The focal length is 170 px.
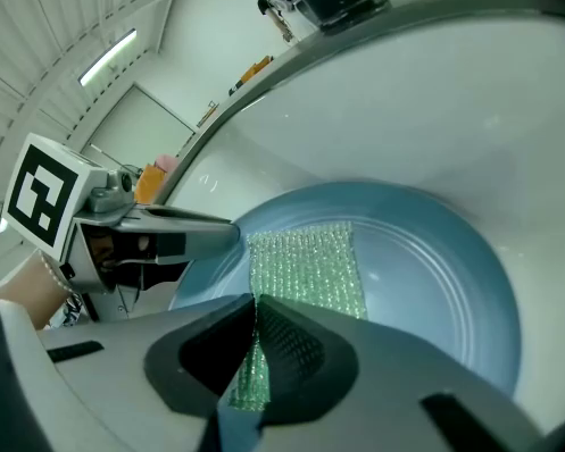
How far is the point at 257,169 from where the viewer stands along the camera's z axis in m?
0.215

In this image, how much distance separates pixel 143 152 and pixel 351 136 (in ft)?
14.565

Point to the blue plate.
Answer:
(437, 278)

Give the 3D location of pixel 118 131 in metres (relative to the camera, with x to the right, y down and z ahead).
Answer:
(-3.481, -2.037, 2.361)

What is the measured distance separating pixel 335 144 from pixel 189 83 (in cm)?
485.0

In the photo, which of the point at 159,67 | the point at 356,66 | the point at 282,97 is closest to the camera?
the point at 356,66

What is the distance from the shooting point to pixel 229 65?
238.6 centimetres

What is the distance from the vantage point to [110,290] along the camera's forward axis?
0.308 ft

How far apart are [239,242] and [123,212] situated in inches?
4.06

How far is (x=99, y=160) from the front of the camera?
7.475 feet

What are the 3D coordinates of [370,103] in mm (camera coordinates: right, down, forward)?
(62, -80, 96)

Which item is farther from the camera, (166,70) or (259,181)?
(166,70)

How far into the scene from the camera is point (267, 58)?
80.49 inches

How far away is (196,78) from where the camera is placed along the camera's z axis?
2861mm

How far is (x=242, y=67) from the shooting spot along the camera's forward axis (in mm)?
2383

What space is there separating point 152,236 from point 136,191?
1426mm

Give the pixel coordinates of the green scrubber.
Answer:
[306, 267]

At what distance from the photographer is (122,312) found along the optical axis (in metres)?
0.106

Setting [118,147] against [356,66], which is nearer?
[356,66]
